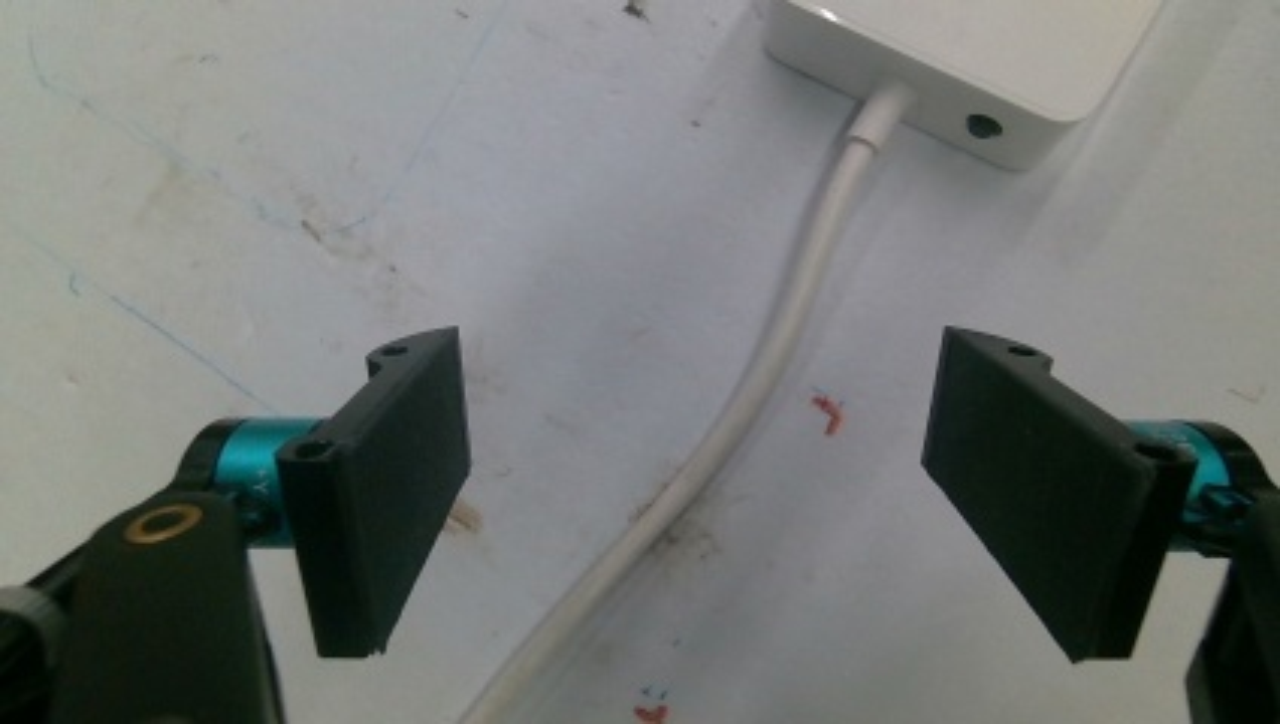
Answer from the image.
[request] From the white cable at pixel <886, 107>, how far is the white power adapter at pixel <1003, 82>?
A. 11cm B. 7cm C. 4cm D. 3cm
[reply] D.
